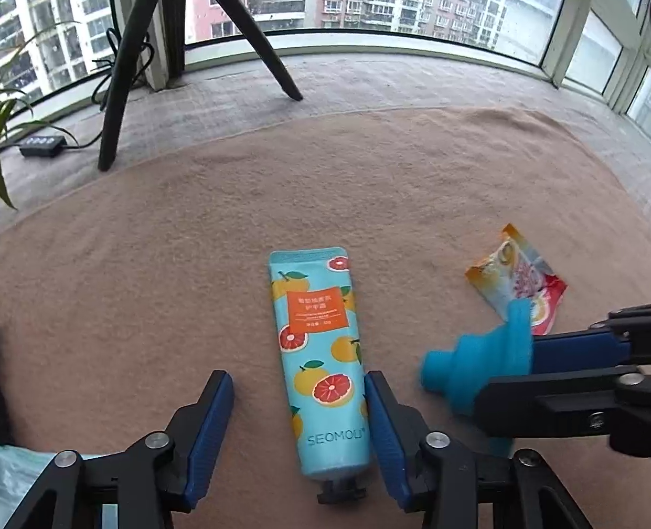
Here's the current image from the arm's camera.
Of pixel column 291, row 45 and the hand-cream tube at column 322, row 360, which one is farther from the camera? pixel column 291, row 45
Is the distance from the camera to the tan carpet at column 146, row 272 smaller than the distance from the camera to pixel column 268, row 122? yes
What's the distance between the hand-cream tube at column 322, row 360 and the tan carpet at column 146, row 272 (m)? 0.098 m
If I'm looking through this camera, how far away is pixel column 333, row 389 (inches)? 4.3 in
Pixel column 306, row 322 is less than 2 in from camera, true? no
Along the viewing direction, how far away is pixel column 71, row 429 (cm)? 9.3 cm
